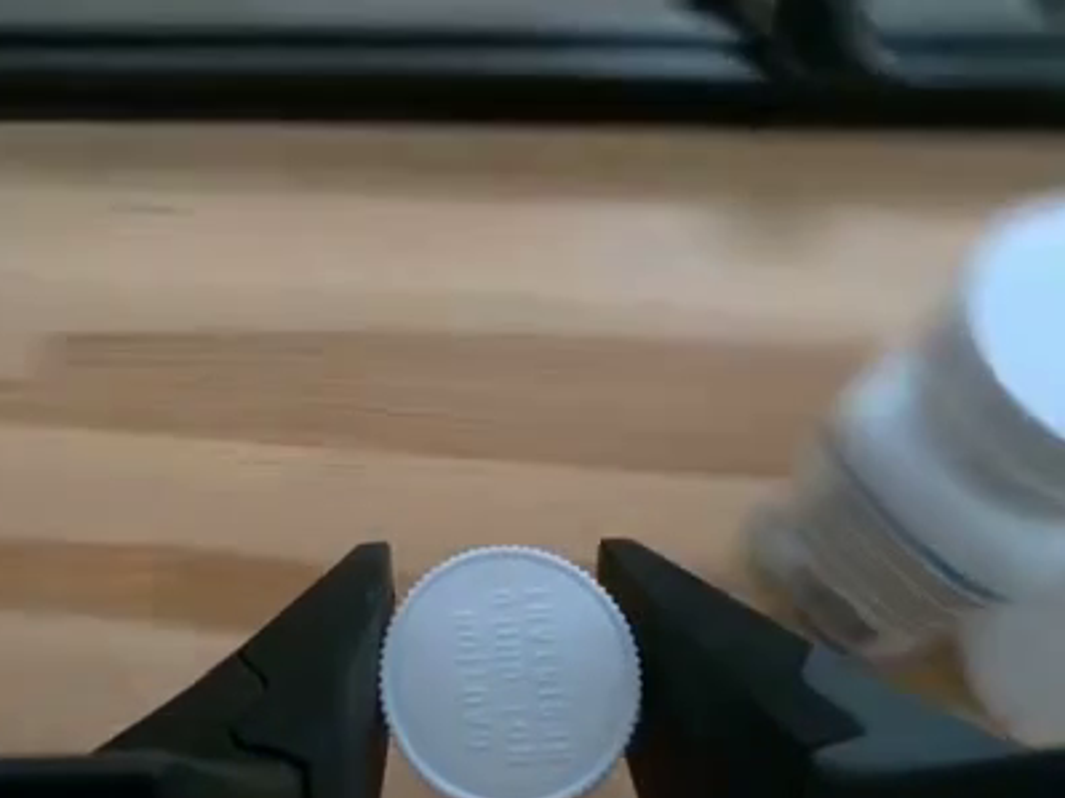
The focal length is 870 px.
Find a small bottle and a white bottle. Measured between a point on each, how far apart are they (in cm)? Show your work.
Small bottle: at (513, 681), depth ~ 8.4 cm
White bottle: at (1010, 412), depth ~ 10.2 cm
Offset across the image ~ 6.6 cm
Depth offset = 10.2 - 8.4 = 1.8 cm
Straight-line distance = sqrt(offset across the image**2 + depth offset**2) = sqrt(6.6**2 + 1.8**2) = 6.8 cm
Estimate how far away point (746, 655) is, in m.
0.07
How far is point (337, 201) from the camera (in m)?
0.23
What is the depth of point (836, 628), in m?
0.17
